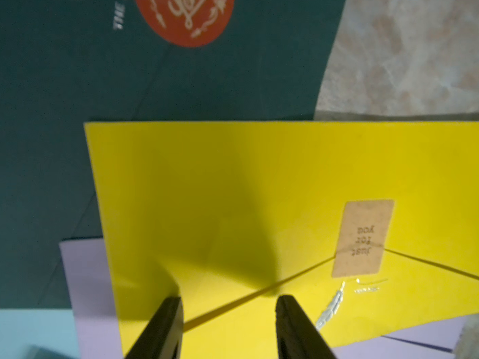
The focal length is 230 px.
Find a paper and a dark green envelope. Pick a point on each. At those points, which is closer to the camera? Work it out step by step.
Paper: at (367, 216), depth ≈ 10.1 cm
Dark green envelope: at (58, 72), depth ≈ 7.2 cm
Comparison: 7.2 < 10.1
Closer: dark green envelope
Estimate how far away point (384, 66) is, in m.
0.09
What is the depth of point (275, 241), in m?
0.10
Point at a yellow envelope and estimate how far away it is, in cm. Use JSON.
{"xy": [223, 200], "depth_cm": 8.7}
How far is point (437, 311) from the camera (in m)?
0.13
